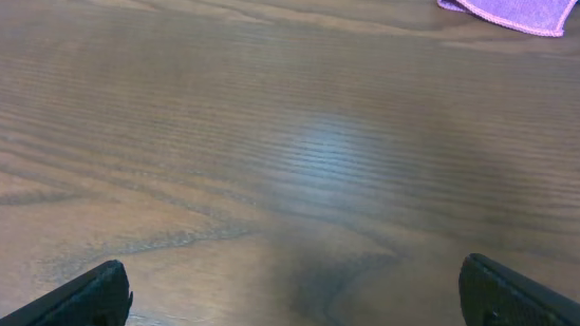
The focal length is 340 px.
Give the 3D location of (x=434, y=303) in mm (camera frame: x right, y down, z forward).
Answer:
(75, 73, 178)

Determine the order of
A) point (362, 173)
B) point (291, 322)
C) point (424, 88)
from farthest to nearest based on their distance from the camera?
point (424, 88) > point (362, 173) > point (291, 322)

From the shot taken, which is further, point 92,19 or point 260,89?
point 92,19

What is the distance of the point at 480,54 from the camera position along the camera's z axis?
0.268 metres

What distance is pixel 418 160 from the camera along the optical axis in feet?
0.725

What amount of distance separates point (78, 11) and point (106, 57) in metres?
0.072

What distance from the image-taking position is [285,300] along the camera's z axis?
180 millimetres

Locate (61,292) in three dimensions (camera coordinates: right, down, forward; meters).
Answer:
(-0.049, 0.028, 0.073)

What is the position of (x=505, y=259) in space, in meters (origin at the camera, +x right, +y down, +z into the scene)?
(0.119, 0.053, 0.189)

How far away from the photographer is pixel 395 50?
0.892ft

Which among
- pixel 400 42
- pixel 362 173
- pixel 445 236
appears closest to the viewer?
pixel 445 236

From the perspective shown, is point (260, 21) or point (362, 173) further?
point (260, 21)

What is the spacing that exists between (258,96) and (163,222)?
109 mm

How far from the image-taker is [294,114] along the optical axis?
24.1 centimetres

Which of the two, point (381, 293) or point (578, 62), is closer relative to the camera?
point (381, 293)

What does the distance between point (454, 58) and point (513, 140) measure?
0.080 meters

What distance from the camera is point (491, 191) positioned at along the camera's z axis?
209mm

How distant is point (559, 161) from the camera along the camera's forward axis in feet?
0.719

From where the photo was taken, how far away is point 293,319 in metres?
0.175

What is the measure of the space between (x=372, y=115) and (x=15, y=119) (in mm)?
255

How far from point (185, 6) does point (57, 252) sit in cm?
22.3

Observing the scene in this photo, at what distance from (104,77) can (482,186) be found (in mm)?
278

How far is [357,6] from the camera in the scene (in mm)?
299
